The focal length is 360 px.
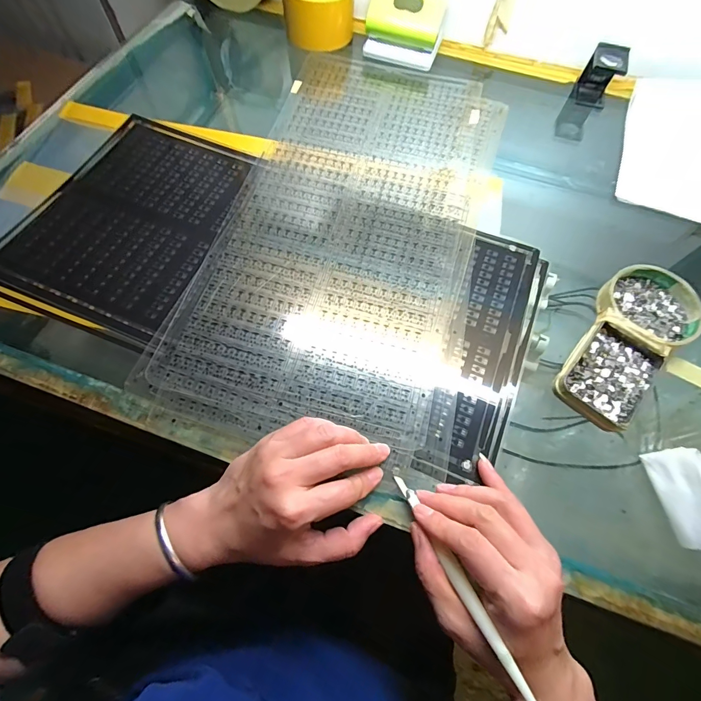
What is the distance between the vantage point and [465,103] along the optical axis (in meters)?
0.48

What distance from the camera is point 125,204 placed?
38.8 cm

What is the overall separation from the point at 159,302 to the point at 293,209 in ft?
0.55

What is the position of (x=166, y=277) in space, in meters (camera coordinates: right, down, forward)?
(-0.180, -0.072, 0.354)

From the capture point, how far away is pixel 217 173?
1.348 ft

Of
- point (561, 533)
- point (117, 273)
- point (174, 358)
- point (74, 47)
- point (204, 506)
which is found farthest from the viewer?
point (74, 47)

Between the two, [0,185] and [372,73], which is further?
[372,73]

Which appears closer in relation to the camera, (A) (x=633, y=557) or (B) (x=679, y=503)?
(B) (x=679, y=503)

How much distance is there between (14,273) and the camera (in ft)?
1.14

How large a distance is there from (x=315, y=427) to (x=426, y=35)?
54.2 centimetres

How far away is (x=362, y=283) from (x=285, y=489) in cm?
20.3

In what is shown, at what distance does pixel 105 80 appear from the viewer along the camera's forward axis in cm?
49.2

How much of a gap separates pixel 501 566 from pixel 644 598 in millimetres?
143

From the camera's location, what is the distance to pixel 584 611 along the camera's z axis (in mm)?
1370

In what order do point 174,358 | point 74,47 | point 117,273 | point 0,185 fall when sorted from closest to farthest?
point 174,358, point 117,273, point 0,185, point 74,47

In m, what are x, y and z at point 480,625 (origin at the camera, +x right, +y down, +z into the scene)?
(0.078, 0.164, 0.215)

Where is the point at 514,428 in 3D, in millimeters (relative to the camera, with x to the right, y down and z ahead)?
(225, 107, 496)

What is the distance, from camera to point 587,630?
1.35m

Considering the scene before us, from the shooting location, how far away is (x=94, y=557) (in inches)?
9.89

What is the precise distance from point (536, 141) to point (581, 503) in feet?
1.87

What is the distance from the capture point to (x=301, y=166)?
41.7 centimetres
